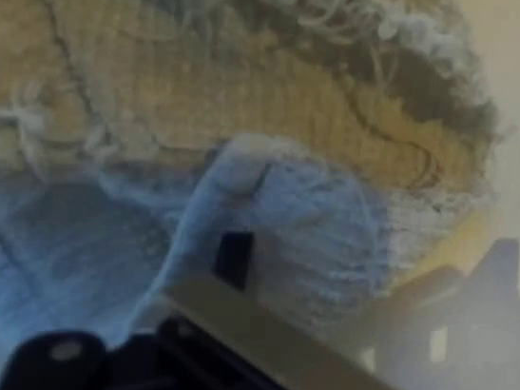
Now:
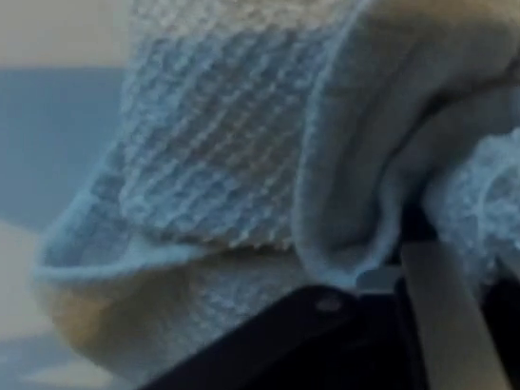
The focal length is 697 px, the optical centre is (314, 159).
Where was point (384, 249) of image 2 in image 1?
moved
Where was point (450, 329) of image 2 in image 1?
on the gripper
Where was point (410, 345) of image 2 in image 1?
on the gripper
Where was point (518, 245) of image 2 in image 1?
moved
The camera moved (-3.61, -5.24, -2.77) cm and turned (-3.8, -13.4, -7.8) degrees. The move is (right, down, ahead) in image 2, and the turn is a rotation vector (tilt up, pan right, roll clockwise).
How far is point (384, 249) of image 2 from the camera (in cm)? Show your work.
Same point in image 1: it moved, so can't triangulate
Depth ≈ 14.8 cm
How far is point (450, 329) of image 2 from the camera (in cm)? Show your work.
Same point in image 1: it moves with the camera, so can't triangulate
Depth ≈ 10.4 cm
